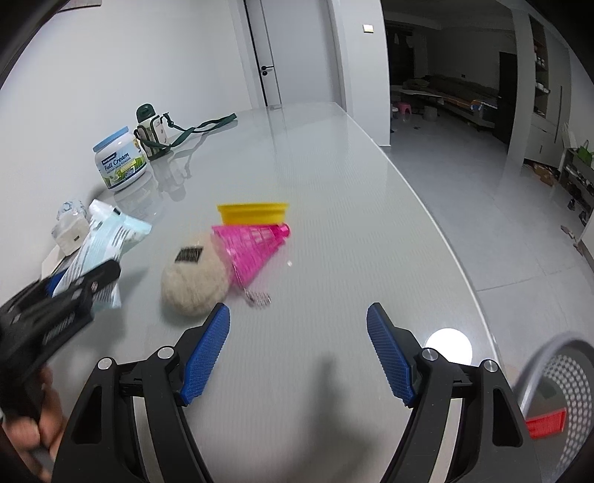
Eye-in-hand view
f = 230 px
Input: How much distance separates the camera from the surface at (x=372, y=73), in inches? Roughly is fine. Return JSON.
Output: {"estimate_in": 58}
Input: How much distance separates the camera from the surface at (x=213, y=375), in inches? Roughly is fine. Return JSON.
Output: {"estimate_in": 6}
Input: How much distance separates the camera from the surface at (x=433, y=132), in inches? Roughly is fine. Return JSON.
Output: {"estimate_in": 98}
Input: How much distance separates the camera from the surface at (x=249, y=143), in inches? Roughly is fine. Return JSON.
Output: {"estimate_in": 19}
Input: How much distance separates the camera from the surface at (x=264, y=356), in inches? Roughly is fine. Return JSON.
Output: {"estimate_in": 6}
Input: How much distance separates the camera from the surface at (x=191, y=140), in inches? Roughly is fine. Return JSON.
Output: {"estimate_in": 26}
